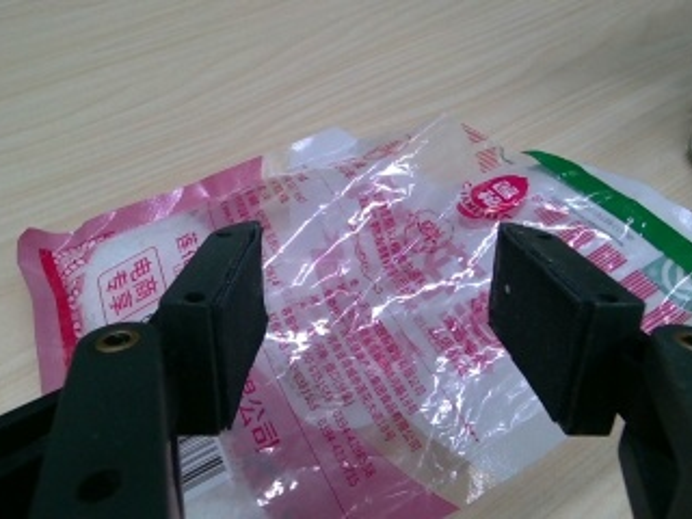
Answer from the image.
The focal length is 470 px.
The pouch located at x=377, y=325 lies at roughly 159 mm from the camera.
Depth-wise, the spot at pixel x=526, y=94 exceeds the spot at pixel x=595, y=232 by 106 mm.
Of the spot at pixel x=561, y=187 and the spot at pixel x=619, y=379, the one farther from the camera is the spot at pixel x=561, y=187.
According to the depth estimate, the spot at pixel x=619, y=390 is 76 mm from the camera.
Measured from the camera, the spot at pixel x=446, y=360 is 151 mm away.
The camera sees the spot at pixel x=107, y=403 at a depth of 60 mm.
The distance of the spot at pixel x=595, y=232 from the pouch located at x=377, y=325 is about 83 mm.
